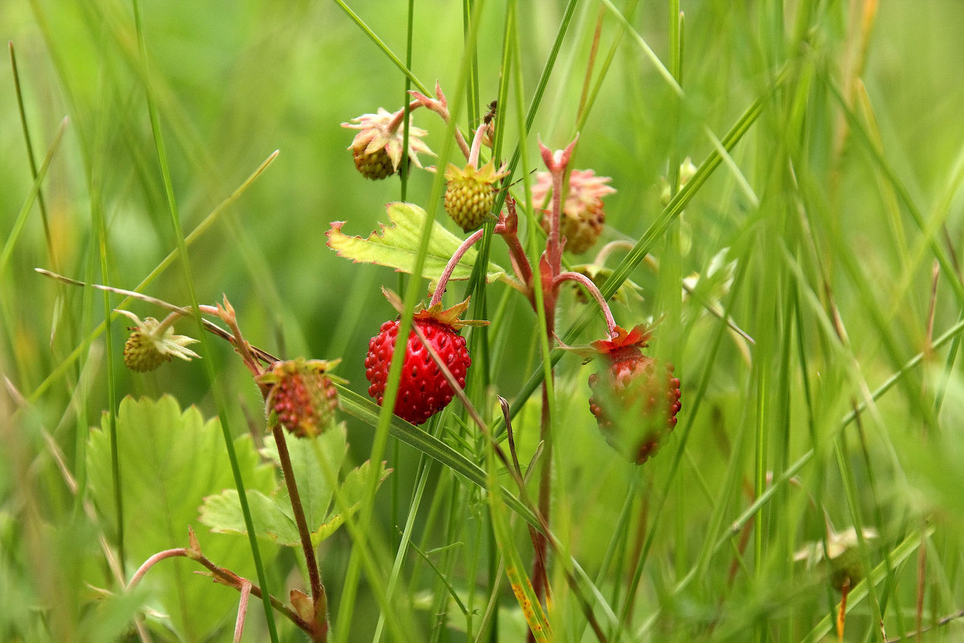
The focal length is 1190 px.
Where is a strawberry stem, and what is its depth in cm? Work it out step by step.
Position in the image: (219, 579)
Edges: (151, 557), (317, 638)
Span in the image = √((317 - 151)² + (638 - 557)²) = 185 px
Actual span ≈ 2.1 cm
Depth = focal length · actual span / span in the image = 1190 · 2.1 / 185 = 13.5 cm
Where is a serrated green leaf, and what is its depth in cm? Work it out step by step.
Position in the image: (173, 502)
Edges: (144, 398), (210, 637)
Span in the image = √((210 - 144)² + (637 - 398)²) = 248 px
Actual span ≈ 3.3 cm
Depth = focal length · actual span / span in the image = 1190 · 3.3 / 248 = 15.8 cm
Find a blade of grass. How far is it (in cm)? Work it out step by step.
Position in the image: (645, 246)
Edges: (495, 433), (781, 75)
Span in the image = √((781 - 495)² + (433 - 75)²) = 458 px
Actual span ≈ 5.2 cm
Depth = focal length · actual span / span in the image = 1190 · 5.2 / 458 = 13.5 cm
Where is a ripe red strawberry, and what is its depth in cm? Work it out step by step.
Position in the image: (633, 395)
Edges: (621, 328), (645, 461)
Span in the image = √((645 - 621)² + (461 - 328)²) = 135 px
Actual span ≈ 1.5 cm
Depth = focal length · actual span / span in the image = 1190 · 1.5 / 135 = 13.2 cm
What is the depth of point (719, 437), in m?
0.184
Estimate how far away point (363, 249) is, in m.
0.144
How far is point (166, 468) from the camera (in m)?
0.159
